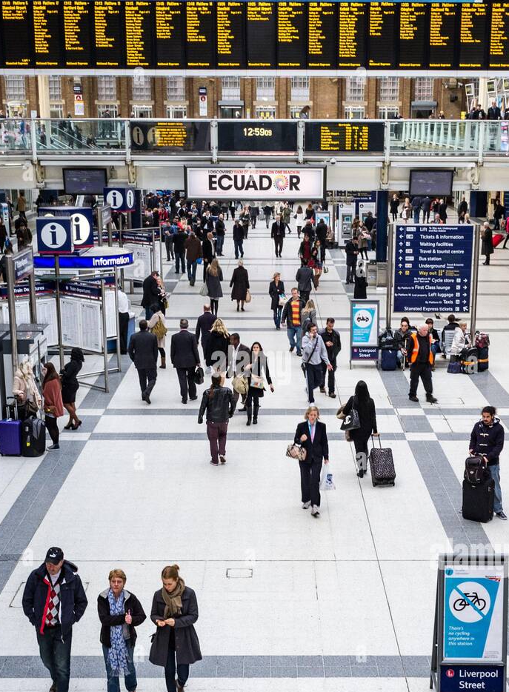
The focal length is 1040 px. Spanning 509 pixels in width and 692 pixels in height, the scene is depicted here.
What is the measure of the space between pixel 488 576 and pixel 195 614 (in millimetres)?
2442

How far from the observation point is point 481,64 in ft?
79.4

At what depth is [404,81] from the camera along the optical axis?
68524 millimetres

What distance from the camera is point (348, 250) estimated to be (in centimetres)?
3108

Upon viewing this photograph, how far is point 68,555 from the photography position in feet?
37.5

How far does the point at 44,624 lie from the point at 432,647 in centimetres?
355

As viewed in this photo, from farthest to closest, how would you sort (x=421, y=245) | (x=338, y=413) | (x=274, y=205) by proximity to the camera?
(x=274, y=205) → (x=421, y=245) → (x=338, y=413)

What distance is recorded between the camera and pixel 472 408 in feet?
57.1

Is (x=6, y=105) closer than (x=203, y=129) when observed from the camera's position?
No

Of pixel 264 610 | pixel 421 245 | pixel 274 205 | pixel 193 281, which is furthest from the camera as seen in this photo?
pixel 274 205

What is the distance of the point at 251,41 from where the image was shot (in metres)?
24.1

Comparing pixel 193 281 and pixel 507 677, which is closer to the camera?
pixel 507 677

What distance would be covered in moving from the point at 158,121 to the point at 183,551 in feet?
50.8

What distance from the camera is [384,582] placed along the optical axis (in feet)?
35.4

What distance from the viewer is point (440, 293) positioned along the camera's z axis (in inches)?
784

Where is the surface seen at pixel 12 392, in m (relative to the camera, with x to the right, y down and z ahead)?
(-3.58, 0.69, 15.36)

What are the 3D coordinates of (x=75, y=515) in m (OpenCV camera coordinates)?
(-2.21, 2.09, 12.68)

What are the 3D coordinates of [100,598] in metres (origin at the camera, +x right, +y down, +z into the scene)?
(-1.24, 2.03, 8.25)

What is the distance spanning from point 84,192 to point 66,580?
18440 millimetres

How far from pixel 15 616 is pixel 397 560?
4137mm

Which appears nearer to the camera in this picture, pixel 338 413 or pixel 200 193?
pixel 338 413

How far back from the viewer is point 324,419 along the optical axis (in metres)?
16.8

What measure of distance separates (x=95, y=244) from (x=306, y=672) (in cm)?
1569
